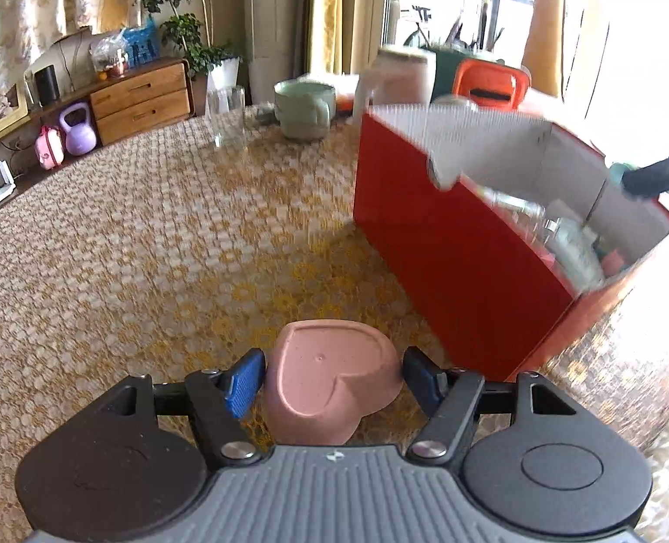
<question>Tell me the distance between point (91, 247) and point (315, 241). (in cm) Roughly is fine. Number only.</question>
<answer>24</answer>
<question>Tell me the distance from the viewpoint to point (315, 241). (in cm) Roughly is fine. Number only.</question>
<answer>29</answer>
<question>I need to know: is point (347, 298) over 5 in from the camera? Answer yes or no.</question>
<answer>Yes.</answer>
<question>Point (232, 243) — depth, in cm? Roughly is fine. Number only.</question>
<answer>28</answer>
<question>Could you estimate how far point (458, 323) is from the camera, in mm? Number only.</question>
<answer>192</answer>
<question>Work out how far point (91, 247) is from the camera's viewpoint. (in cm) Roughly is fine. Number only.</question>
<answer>27</answer>
